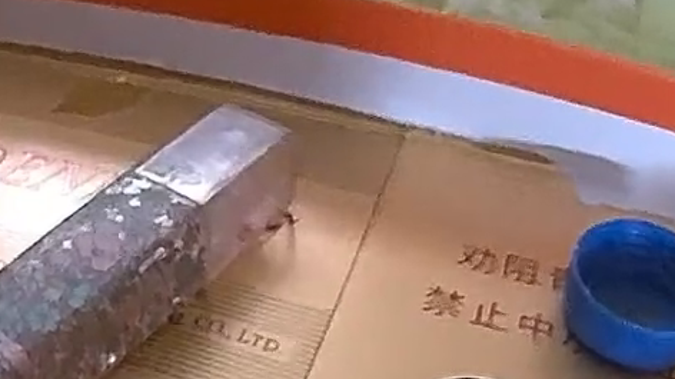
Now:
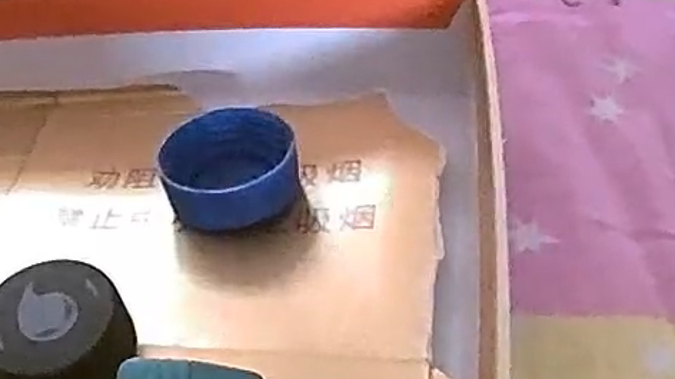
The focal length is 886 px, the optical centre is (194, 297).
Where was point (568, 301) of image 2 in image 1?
out of view
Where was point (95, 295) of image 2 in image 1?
out of view
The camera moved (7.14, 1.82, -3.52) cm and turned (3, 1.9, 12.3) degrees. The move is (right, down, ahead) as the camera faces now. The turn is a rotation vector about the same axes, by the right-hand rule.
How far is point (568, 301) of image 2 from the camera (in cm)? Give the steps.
Same point in image 1: out of view, so can't triangulate
Estimated depth ≈ 16.7 cm
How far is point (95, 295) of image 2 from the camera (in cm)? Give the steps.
Same point in image 1: out of view, so can't triangulate
Estimated depth ≈ 16.3 cm
